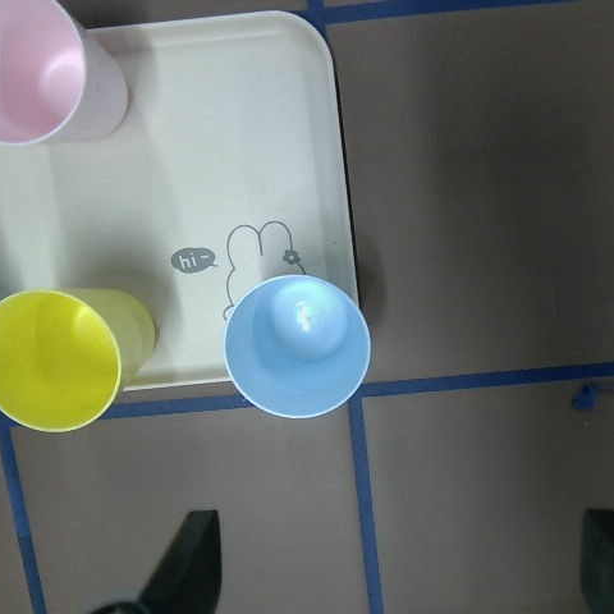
What would you say the width of the blue cup at <296, 347> is?
A. 5.6 inches
B. 3.0 inches
-> B.
The blue cup at <296, 347> is how far from the yellow cup at <47, 360>?
A. 3.2 inches
B. 5.7 inches
C. 10.3 inches
D. 18.7 inches
-> B.
I want to know how far the yellow cup at <47, 360> is from the camera.
A. 29.3 inches
B. 13.7 inches
C. 62.8 inches
-> B.
